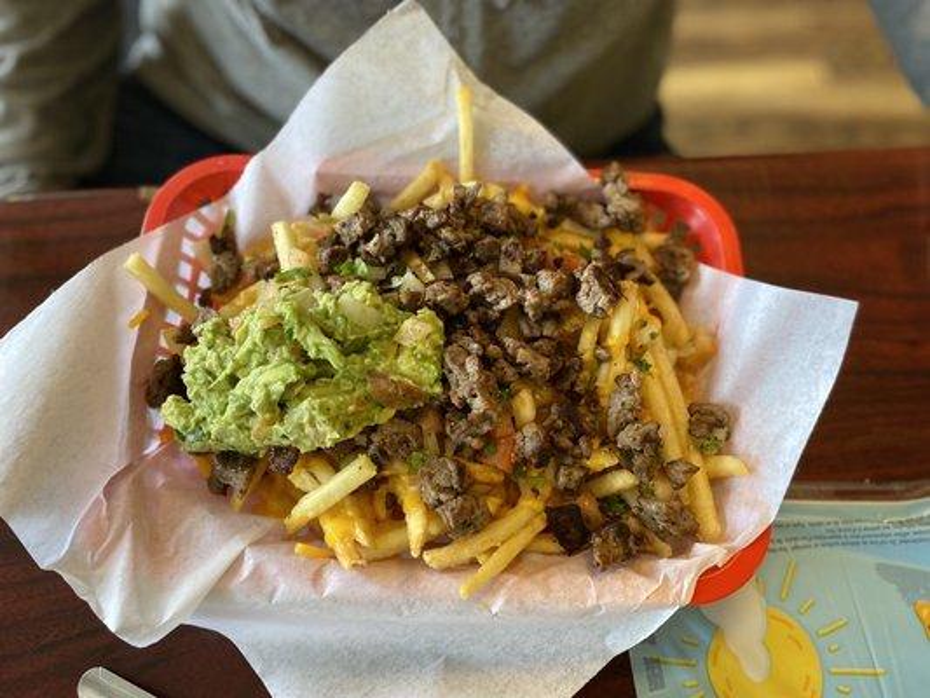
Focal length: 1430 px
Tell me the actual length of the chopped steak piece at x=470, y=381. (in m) Best guess, 0.030 meters.
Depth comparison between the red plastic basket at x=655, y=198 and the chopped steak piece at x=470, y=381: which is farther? My answer is the red plastic basket.
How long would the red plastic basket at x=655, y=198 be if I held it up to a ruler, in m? Around 0.289 meters, longest side.
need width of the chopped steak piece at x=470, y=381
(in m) I'd estimate 0.016 meters.
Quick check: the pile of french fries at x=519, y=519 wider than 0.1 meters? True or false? True.
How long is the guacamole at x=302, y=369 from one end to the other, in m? close to 0.106 meters
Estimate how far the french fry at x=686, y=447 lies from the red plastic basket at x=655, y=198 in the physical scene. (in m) That's roughly 0.127 meters.
